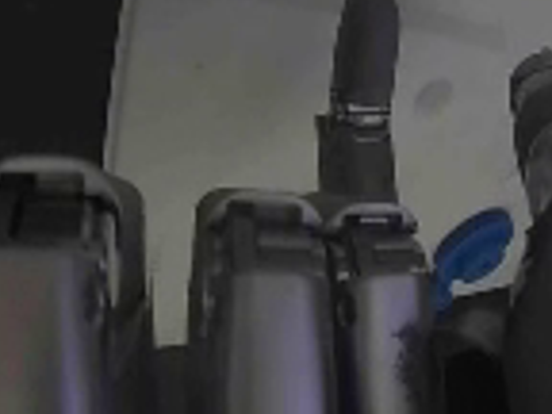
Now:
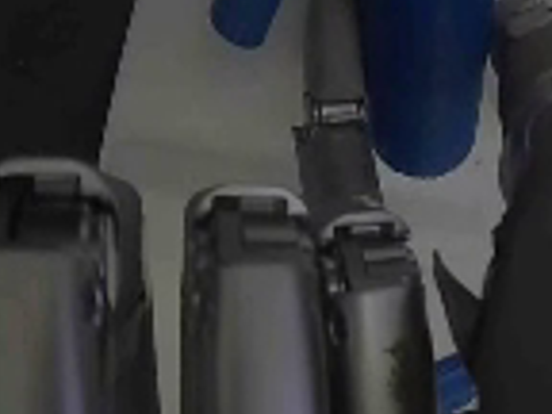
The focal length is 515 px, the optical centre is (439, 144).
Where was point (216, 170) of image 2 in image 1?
out of view
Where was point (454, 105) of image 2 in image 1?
out of view
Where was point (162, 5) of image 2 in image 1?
out of view
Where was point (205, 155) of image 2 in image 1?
out of view
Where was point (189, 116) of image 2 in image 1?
out of view
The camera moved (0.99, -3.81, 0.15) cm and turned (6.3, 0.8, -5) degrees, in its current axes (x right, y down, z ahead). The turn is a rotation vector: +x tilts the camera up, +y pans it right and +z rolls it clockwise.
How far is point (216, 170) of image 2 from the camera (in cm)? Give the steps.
Same point in image 1: out of view, so can't triangulate
Depth by eye ~ 15.1 cm
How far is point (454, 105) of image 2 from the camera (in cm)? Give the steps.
Same point in image 1: out of view, so can't triangulate
Depth by eye ~ 12.7 cm
